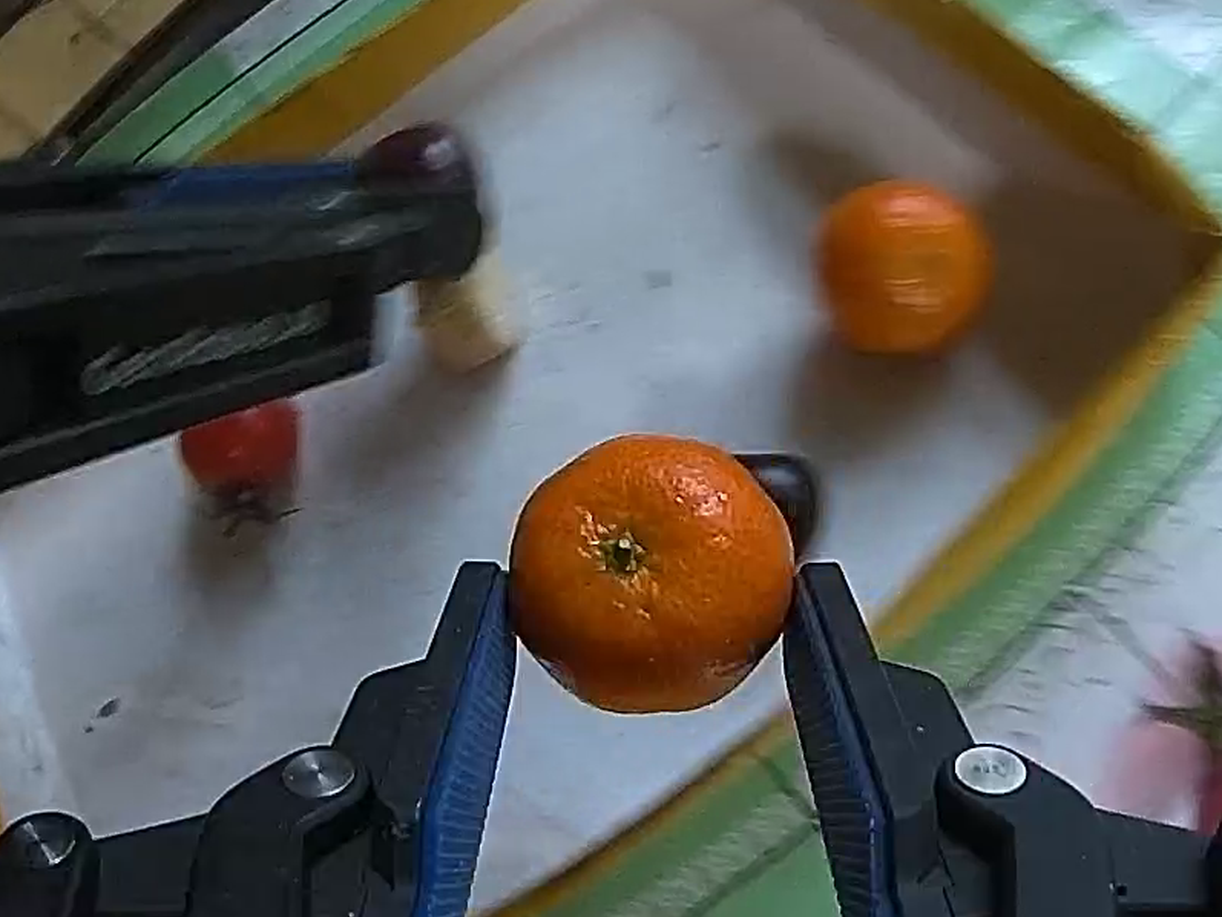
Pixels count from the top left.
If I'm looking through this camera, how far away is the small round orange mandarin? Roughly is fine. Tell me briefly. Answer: Looks like 4 inches.
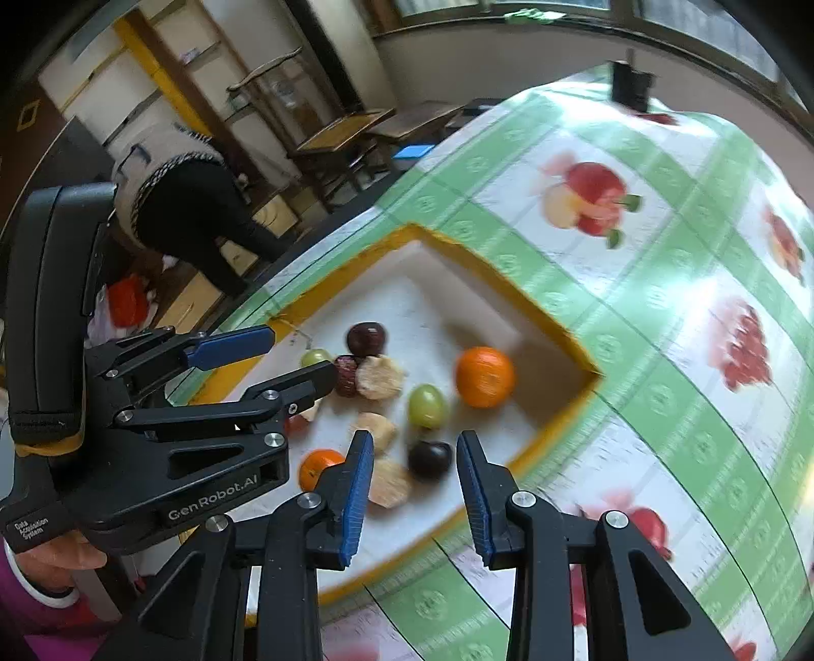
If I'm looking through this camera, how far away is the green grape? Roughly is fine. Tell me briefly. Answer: Looks like 7 inches.
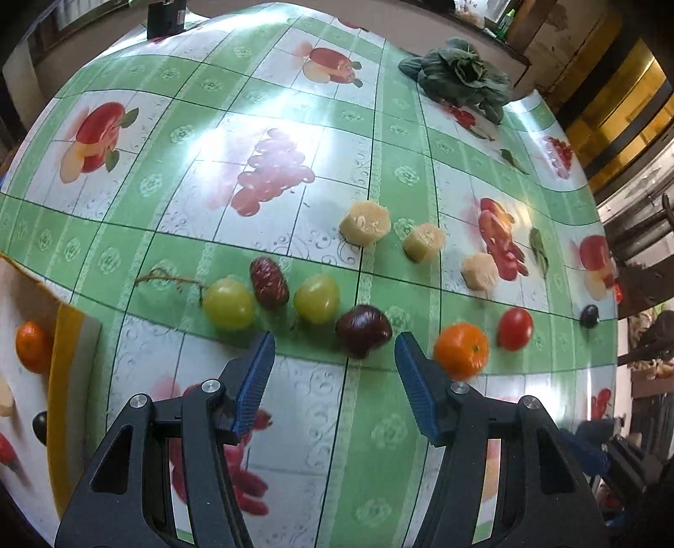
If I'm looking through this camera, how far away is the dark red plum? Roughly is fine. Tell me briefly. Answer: Looks like 5 inches.
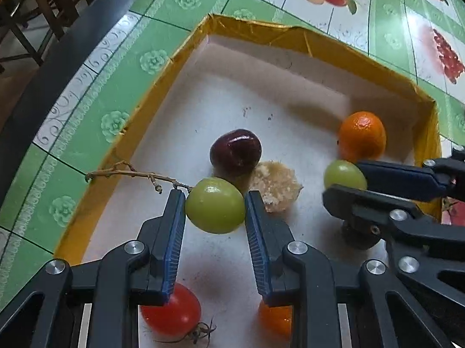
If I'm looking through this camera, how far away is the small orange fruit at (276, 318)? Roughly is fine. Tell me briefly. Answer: Looks like 4 inches.
